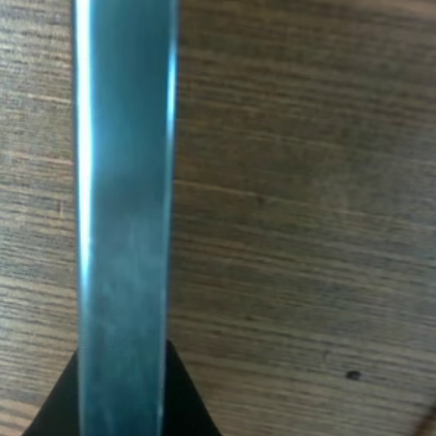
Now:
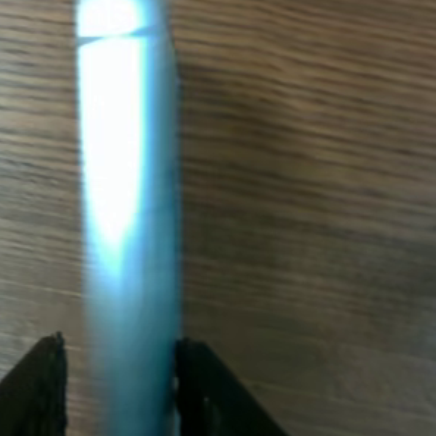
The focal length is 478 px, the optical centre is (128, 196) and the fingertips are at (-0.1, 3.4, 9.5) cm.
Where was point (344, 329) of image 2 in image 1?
[361, 132]
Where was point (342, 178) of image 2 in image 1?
out of view
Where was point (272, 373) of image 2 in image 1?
[275, 184]
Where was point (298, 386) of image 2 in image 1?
[305, 198]
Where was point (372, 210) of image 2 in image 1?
out of view
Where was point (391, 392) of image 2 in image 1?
[409, 203]
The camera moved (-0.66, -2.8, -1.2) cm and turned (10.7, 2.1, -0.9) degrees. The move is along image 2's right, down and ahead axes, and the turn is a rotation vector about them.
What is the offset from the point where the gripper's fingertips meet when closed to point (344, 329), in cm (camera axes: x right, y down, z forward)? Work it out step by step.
In image 1: (361, 132)
Lens distortion: small
Without the rotation = (361, 132) rotated by (-10.7, -2.1, 0.9) degrees = (338, 225)
Parallax in y = 225 - 329 = -104 px
Pixels from centre = 225 - 196 = 29 px
Depth = (focal length * move down - pixels from centre * move ahead) / parallax = (478 * (-2.8) - 29 * (-1.2)) / (-104) = (-1338.4 - (-34.8)) / (-104) = -1303.6 / (-104) = 12.5 cm
Right of the camera = (x - centre x) * depth / focal length = (344 - 128) * 12.5 / 478 = 5.6 cm
Down from the camera = (y - centre y) * depth / focal length = (329 - 196) * 12.5 / 478 = 3.5 cm
Offset = (right, down, depth) - fingertips = (5.6, 3.5, 12.5) - (-0.1, 3.4, 9.5) = (5.7, 0.1, 3.0) cm
Between the fingers? no
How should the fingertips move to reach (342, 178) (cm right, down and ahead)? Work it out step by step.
In image 1: out of view, so can't triangulate
Estimated depth ≈ 12.1 cm
Right of the camera = (x - centre x) * depth / focal length = (342 - 128) * 12.1 / 478 = 5.4 cm
Down from the camera = (y - centre y) * depth / focal length = (178 - 196) * 12.1 / 478 = -0.5 cm
Offset = (right, down, depth) - fingertips = (5.4, -0.5, 12.1) - (-0.1, 3.4, 9.5) = (5.5, -3.9, 2.6) cm
Between the fingers? no
